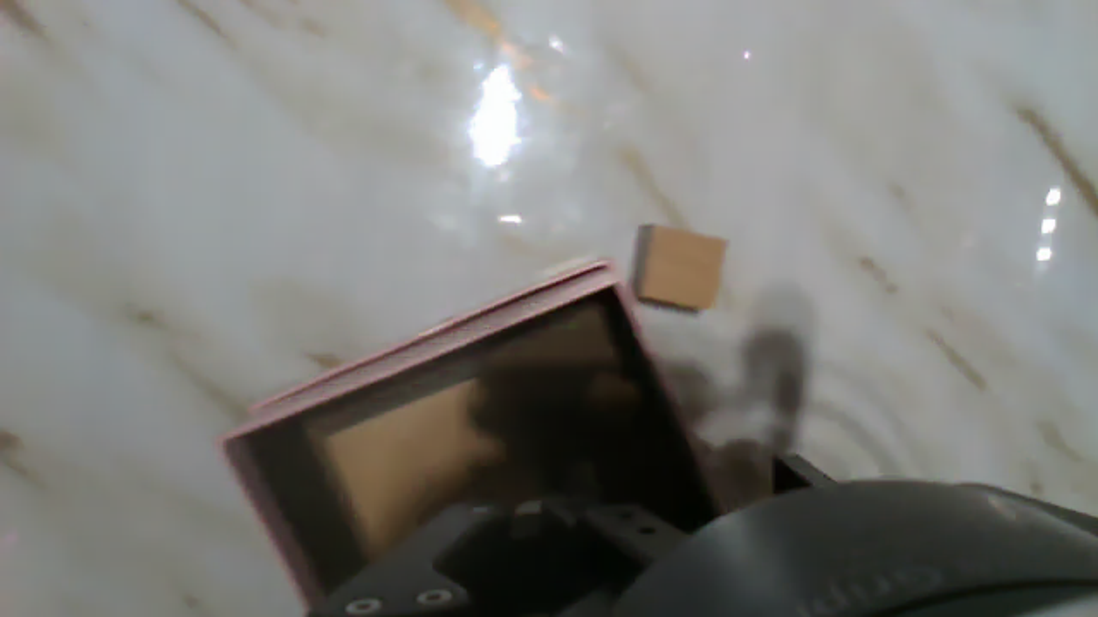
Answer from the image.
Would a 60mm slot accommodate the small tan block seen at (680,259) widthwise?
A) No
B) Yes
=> B
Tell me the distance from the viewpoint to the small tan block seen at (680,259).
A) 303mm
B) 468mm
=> A
